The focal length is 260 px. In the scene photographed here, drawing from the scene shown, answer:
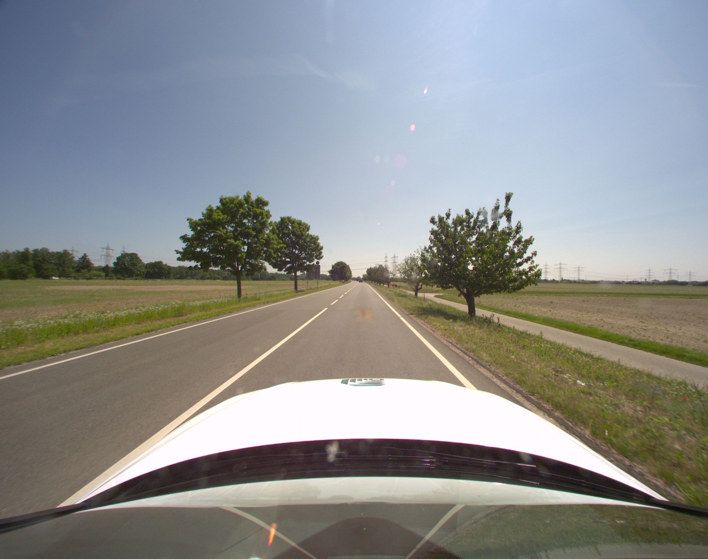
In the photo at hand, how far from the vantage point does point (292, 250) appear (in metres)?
36.8

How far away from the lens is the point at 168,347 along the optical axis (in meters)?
6.08

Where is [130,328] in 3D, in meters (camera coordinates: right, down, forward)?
(-7.53, 1.64, 8.72)

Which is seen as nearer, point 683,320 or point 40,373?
point 40,373

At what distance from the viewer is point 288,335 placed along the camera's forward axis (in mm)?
7288

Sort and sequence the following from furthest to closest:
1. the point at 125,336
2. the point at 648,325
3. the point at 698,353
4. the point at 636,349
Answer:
the point at 648,325
the point at 636,349
the point at 698,353
the point at 125,336

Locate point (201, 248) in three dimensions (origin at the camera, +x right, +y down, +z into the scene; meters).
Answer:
(-13.20, -2.46, 22.27)

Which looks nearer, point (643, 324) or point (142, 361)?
point (142, 361)

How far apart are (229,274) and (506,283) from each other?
61.6ft

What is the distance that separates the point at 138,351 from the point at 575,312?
2798cm

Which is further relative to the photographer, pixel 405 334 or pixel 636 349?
pixel 636 349

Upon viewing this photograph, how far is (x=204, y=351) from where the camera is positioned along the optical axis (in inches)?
225

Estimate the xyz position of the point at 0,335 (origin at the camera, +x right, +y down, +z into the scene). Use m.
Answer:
(-8.49, 1.34, 6.28)

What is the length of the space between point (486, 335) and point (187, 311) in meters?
12.6

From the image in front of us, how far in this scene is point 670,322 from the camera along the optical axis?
55.8ft

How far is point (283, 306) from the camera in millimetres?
15384

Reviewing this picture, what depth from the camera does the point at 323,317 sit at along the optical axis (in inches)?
428

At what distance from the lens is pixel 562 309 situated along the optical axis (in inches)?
943

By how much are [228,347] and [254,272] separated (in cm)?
1785

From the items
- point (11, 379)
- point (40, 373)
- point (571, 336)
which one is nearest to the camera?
point (11, 379)

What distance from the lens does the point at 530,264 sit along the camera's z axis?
11625 millimetres

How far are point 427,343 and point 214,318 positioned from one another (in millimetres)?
8716

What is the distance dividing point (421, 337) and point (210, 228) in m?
18.3
